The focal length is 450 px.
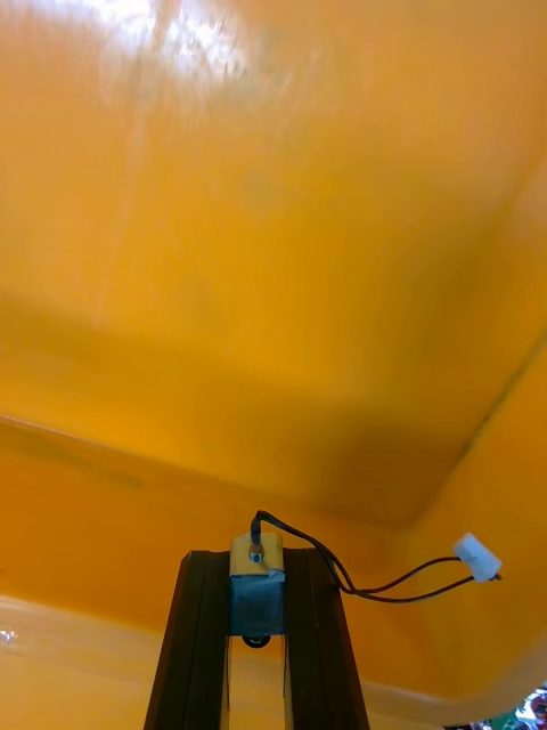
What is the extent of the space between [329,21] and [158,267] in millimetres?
87

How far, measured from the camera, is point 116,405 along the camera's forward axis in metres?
0.177

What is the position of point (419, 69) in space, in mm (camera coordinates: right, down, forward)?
(44, -80, 125)

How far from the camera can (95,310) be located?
0.523 ft

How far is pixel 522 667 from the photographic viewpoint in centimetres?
13.6

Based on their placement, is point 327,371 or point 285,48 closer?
point 285,48

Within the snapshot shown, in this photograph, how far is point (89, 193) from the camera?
0.464ft

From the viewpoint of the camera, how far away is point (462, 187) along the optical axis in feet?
0.454

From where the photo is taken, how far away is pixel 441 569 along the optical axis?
175 mm

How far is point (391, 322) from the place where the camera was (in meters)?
0.159

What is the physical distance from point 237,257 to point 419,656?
154 mm

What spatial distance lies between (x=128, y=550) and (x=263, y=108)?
149 millimetres

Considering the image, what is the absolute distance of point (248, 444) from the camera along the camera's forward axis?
0.603 ft

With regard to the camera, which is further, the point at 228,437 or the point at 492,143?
the point at 228,437

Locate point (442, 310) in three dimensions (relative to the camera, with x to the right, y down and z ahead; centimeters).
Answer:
(6.3, -1.5, 15.6)

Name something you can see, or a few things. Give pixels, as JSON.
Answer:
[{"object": "thin black cable", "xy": [349, 590]}]

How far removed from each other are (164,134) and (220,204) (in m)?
0.026

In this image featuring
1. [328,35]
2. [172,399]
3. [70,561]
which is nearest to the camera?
[328,35]
